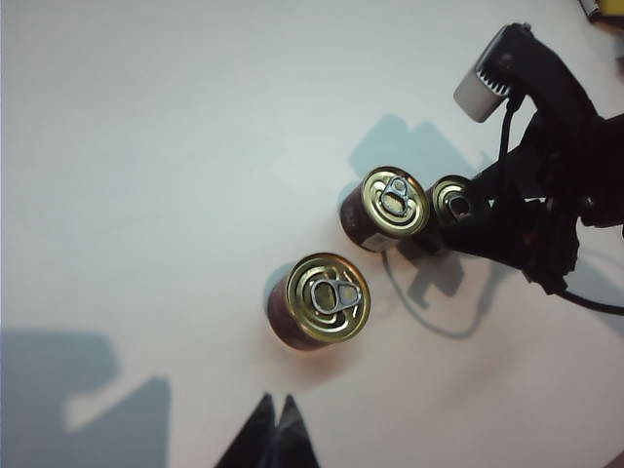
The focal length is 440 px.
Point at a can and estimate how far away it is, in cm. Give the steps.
Position in the image: (319, 304)
Edges: (269, 317), (367, 284)
Span in pixels = √((367 - 269)² + (317 - 284)²) = 103 px
Physical span ≈ 6.2 cm
Distance = focal length · physical span / span in pixels = 440 · 6.2 / 103 = 26.5 cm
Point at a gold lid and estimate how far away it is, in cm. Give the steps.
Position in the image: (393, 197)
Edges: (368, 175), (421, 228)
Span in pixels = √((421 - 368)² + (228 - 175)²) = 75 px
Physical span ≈ 5.2 cm
Distance = focal length · physical span / span in pixels = 440 · 5.2 / 75 = 30.5 cm
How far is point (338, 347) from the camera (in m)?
0.286
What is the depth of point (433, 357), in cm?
31.2
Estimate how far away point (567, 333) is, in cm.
37.3
